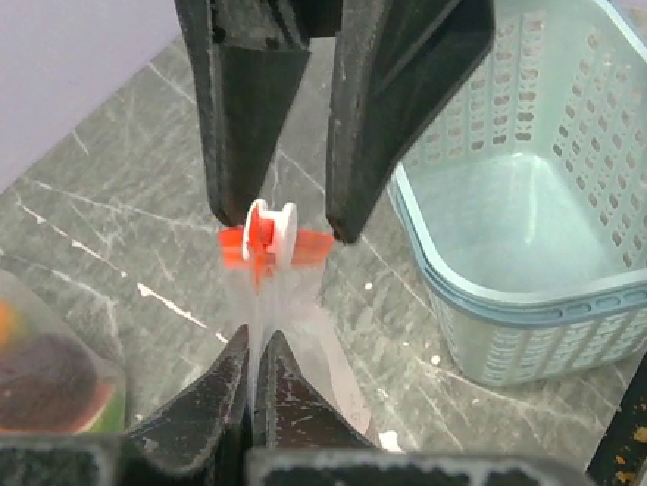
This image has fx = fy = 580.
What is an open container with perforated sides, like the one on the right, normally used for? Holding or carrying items
camera to the teal basket @ (583,308) longer than camera to the point at (46,335)? (Y/N) N.
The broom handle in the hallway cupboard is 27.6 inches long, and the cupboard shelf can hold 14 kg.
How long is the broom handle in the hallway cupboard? The broom handle is 27.6 inches long.
If you stretched a string from the teal basket @ (583,308) straight to the point at (421,417), how long would it be (inches)? Best guess: 7.5 inches.
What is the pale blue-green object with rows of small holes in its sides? A plastic basket
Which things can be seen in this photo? There are dark gripper jaws, a clear plastic bag with an orange and white closure, a light teal basket, a bag of colourful round items, and a grey marbled surface.
